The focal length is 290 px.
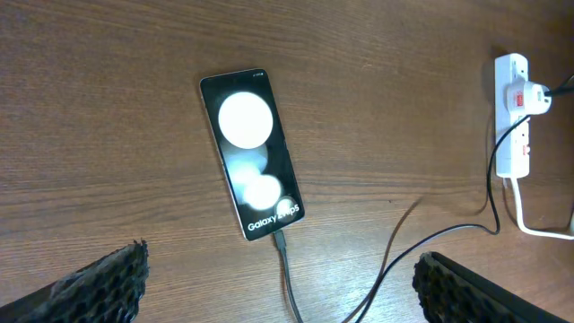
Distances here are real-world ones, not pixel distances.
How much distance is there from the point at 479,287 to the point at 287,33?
309 mm

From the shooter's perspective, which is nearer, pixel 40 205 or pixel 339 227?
pixel 40 205

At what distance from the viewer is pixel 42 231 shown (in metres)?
0.222

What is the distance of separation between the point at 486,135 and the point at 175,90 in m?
0.490

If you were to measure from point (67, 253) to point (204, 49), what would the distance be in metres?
0.211

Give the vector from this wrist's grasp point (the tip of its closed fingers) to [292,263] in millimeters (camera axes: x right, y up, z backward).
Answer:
(7, -77, -223)

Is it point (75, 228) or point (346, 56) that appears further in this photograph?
point (346, 56)

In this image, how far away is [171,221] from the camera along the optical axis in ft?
0.866

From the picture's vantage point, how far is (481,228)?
47.4 centimetres

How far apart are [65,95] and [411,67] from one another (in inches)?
15.84

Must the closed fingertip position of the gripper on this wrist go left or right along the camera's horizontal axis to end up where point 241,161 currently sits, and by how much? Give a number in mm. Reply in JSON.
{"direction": "left", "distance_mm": 44}

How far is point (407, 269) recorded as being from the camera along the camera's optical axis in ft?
1.300

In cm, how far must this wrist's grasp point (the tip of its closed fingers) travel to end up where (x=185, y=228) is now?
19.9

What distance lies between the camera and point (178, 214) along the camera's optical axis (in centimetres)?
26.7

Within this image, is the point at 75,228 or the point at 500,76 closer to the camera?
the point at 75,228

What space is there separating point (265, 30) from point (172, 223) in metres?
0.218

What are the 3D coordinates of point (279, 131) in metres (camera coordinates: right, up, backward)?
(-0.008, 0.032, -0.307)

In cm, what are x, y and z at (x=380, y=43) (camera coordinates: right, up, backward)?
(12.3, 15.7, -38.4)

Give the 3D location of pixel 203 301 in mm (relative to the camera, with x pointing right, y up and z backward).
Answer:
(-80, -132, -274)

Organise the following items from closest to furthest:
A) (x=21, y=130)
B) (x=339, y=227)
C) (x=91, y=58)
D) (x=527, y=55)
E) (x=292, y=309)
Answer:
(x=21, y=130) → (x=91, y=58) → (x=292, y=309) → (x=339, y=227) → (x=527, y=55)

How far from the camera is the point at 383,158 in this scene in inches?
14.96

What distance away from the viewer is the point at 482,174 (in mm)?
477

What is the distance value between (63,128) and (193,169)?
106 millimetres

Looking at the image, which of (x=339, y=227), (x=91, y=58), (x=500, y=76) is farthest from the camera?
(x=500, y=76)

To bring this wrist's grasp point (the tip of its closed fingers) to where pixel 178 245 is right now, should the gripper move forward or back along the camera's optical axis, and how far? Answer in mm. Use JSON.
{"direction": "forward", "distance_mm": 170}

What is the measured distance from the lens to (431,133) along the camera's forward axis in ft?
1.389

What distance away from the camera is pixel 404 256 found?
1.287ft
